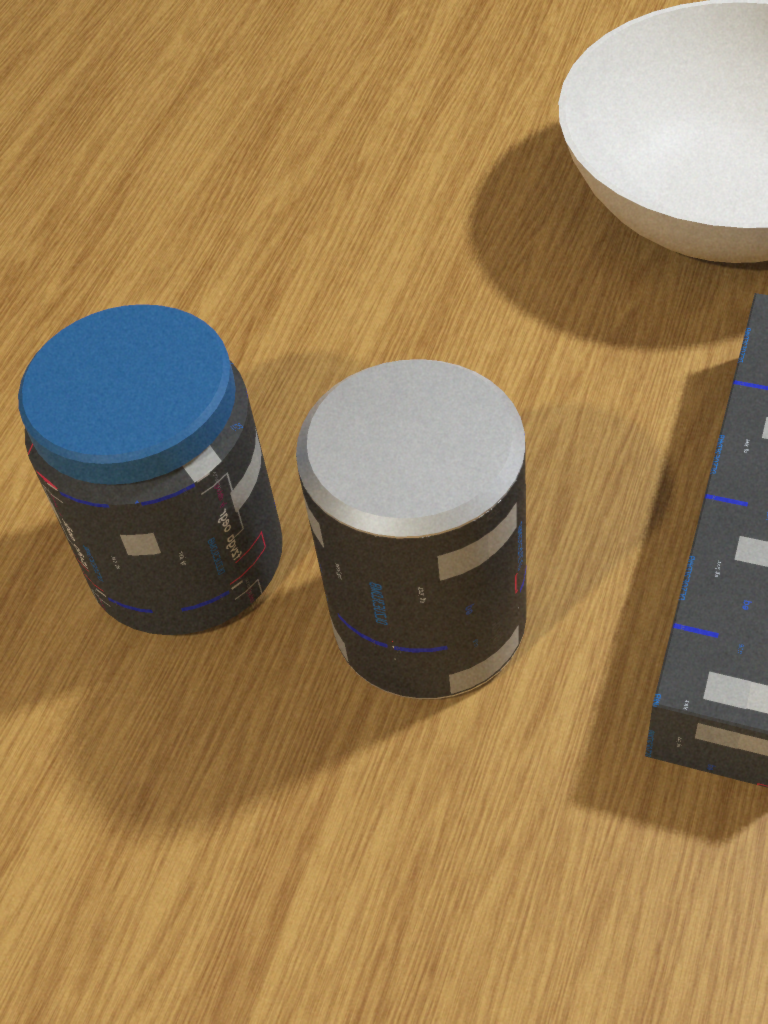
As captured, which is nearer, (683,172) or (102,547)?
(102,547)

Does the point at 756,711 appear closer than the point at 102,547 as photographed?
Yes

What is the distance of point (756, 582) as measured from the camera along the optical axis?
1.548ft

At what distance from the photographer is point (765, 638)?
1.503 feet

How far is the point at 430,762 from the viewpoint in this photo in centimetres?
48.4

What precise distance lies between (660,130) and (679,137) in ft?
0.034

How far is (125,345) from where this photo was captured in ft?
1.540

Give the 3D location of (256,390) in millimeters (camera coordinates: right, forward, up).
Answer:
(-57, 600, 54)

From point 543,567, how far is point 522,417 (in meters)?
0.078

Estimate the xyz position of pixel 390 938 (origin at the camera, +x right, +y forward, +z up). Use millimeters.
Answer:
(2, 447, -141)

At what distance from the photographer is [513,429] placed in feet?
1.413

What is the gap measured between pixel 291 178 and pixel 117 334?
0.795 feet

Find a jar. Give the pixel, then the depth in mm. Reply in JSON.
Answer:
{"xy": [153, 467], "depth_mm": 445}

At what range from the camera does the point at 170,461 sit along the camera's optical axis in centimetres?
44.7

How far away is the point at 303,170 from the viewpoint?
2.259ft

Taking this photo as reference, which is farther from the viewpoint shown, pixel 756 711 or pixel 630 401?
pixel 630 401

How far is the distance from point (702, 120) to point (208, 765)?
40.2 centimetres

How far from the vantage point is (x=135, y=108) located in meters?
0.732
